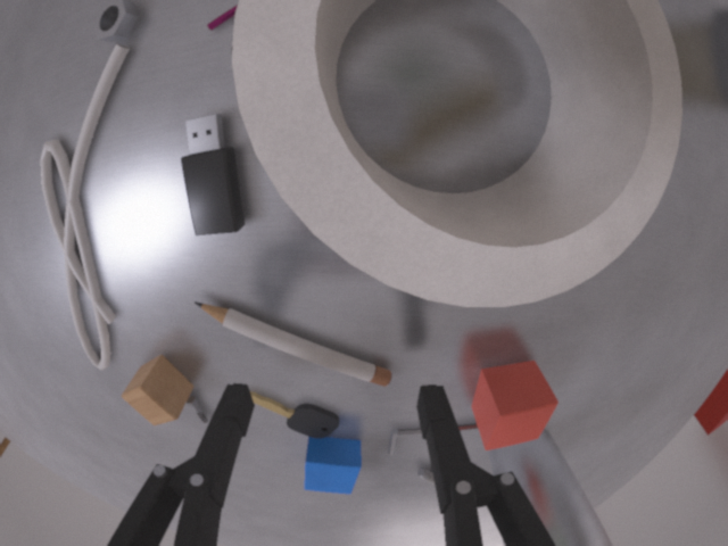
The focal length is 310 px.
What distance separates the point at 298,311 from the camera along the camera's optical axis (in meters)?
0.123

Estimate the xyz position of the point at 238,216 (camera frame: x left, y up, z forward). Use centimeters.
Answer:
(4.3, 1.9, 9.8)

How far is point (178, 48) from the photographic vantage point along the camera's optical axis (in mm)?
73

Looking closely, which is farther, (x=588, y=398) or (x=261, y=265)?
(x=588, y=398)

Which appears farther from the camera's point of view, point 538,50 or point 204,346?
point 204,346

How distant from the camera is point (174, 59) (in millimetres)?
75

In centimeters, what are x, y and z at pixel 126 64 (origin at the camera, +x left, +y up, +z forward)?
(9.0, 7.9, 7.3)

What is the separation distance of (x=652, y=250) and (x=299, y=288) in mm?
178

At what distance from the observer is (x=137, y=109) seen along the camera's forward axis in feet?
0.269

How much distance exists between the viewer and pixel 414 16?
73 mm

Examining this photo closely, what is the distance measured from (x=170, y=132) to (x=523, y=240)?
0.117m

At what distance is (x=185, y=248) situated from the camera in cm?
10.9

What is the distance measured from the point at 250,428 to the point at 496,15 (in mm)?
234

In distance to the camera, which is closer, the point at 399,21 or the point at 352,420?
the point at 399,21

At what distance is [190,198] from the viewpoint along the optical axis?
9.1 centimetres

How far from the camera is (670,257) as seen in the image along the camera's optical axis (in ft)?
0.371

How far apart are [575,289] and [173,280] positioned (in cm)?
18.1
